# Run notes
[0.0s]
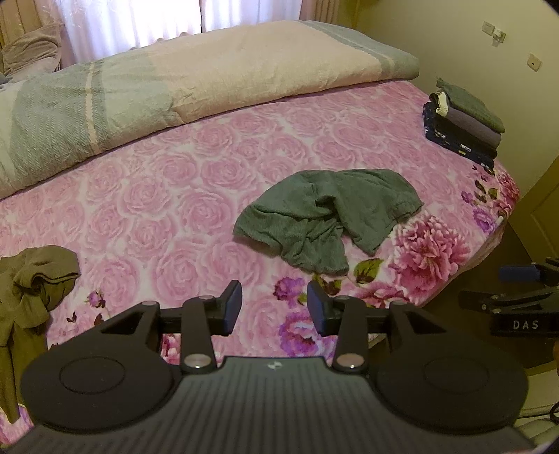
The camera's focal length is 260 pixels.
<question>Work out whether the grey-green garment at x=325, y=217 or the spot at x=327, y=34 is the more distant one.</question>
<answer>The farther one is the spot at x=327, y=34.</answer>
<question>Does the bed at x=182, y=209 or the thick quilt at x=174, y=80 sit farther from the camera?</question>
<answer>The thick quilt, by depth.</answer>
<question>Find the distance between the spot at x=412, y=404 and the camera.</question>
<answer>4.3 cm from the camera.</answer>
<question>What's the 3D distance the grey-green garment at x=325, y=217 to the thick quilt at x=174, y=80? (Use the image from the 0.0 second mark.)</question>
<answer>I get 64.1 cm.</answer>
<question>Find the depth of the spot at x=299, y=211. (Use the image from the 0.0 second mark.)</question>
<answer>Somewhere near 51.7 cm.</answer>
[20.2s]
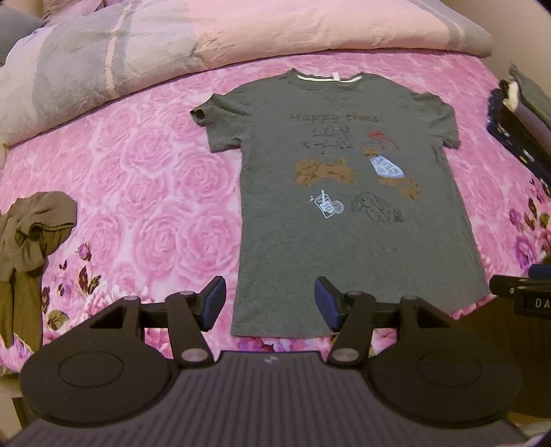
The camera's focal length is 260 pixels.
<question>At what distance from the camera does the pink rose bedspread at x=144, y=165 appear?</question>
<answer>The camera is 51.1 cm from the pink rose bedspread at x=144, y=165.</answer>
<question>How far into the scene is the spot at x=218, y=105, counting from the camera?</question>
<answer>Approximately 55.1 cm.</answer>
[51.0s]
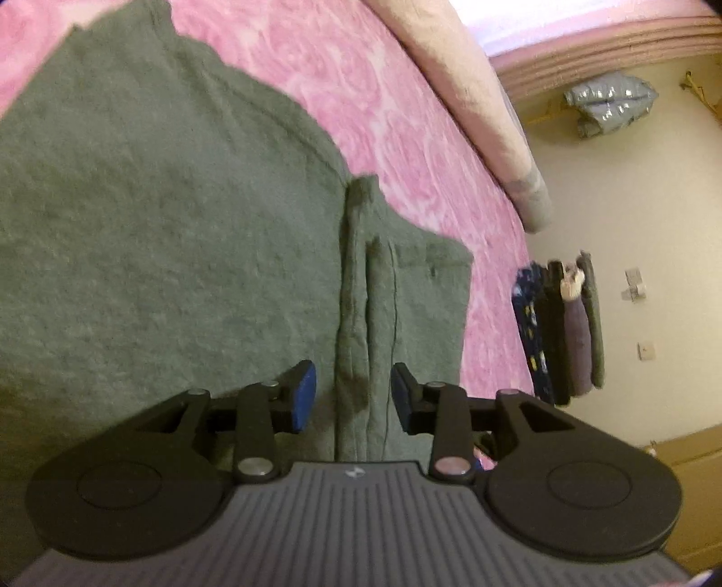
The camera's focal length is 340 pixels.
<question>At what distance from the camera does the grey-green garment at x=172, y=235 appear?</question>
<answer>Roughly 11.4 cm.</answer>
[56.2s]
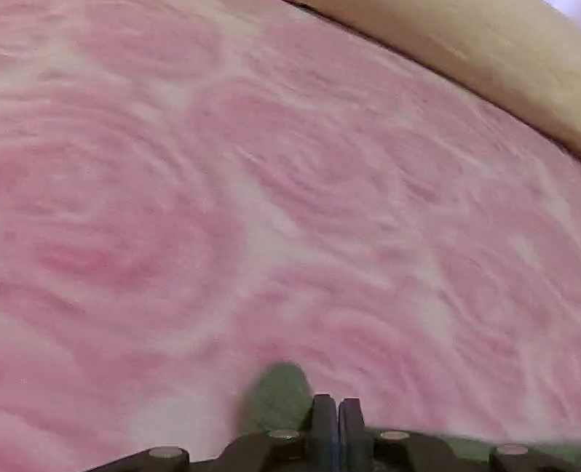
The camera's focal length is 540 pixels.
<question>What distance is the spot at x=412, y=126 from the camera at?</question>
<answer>Close to 38.5 cm.</answer>
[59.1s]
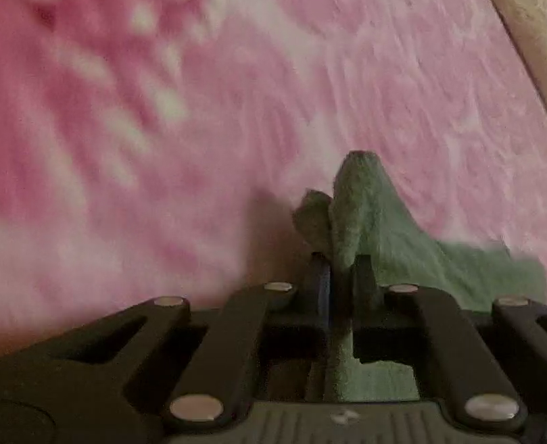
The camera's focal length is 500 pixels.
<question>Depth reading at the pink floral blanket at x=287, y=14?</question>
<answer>That's 22.5 cm.</answer>
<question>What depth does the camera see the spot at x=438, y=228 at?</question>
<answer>It's about 29.1 cm away.</answer>
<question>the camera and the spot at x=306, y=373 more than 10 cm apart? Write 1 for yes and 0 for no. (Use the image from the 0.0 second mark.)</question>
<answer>0</answer>
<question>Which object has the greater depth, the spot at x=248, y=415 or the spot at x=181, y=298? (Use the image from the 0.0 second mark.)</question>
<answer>The spot at x=181, y=298 is deeper.</answer>
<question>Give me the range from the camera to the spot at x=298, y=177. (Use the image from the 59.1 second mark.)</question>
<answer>20.3 cm.</answer>
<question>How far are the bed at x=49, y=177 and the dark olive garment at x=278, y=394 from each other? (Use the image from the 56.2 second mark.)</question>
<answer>roughly 11.0 cm</answer>
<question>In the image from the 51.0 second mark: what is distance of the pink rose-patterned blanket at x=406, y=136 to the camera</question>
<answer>37.4 cm.</answer>
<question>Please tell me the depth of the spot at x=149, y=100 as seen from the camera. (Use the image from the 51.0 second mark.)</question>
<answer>That's 10.8 cm.</answer>
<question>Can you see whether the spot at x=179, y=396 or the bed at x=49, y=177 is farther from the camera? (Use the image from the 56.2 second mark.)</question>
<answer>The bed at x=49, y=177.</answer>
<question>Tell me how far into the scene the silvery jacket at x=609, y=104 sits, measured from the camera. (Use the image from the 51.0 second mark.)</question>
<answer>That's 128.5 cm.</answer>
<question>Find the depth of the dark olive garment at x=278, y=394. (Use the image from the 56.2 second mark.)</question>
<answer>15.9 cm.</answer>
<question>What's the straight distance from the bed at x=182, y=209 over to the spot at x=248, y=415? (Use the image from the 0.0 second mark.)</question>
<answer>55.9 cm</answer>
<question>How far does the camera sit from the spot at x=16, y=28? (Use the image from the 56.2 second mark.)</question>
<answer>Close to 24.8 cm.</answer>
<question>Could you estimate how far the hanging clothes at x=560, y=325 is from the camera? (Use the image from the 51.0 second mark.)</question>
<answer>The camera is 61.4 cm from the hanging clothes at x=560, y=325.</answer>
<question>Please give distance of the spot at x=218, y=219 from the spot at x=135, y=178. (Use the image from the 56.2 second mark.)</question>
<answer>Around 3.6 cm, point to point.</answer>
